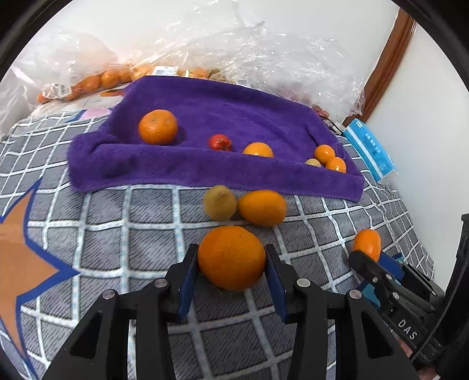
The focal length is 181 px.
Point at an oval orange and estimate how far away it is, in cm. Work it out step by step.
Pixel: (261, 207)
Endpoints: (238, 208), (287, 208)
Size in the image = 287 - 238 = 49 px
Real size ≈ 4.2 cm
Distance = focal length · real size / size in the image = 181 · 4.2 / 49 = 15.5 cm
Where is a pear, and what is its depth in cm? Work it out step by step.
Pixel: (219, 202)
Endpoints: (207, 191), (232, 216)
Size in the image = √((232 - 207)² + (216 - 191)²) = 35 px
Real size ≈ 2.8 cm
Distance = focal length · real size / size in the image = 181 · 2.8 / 35 = 14.5 cm
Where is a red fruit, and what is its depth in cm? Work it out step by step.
Pixel: (219, 142)
Endpoints: (207, 142), (231, 142)
Size in the image = 231 - 207 = 24 px
Real size ≈ 2.4 cm
Distance = focal length · real size / size in the image = 181 · 2.4 / 24 = 18.1 cm
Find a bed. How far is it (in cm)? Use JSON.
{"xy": [123, 234], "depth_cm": 11.4}
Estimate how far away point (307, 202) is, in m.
0.193
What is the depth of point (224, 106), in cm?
26.9
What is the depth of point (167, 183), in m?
0.151
